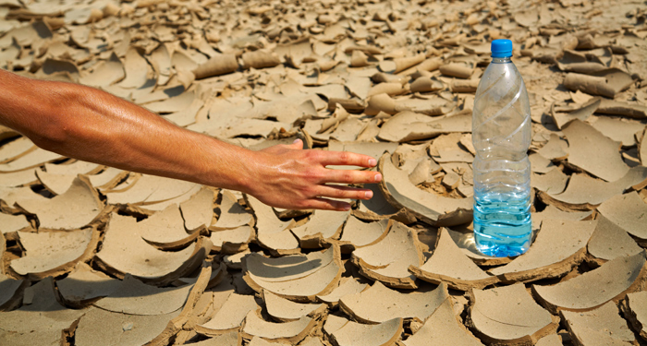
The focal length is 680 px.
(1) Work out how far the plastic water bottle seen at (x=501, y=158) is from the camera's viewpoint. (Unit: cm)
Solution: around 102.9 cm
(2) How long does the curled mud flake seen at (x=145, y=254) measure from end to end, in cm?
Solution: around 13.4 cm
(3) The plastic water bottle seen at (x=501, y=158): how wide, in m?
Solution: around 0.076 m
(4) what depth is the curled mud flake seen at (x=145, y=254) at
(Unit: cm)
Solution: around 93.8 cm
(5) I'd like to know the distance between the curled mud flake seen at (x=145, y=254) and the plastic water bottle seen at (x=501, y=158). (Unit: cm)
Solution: around 54.0 cm
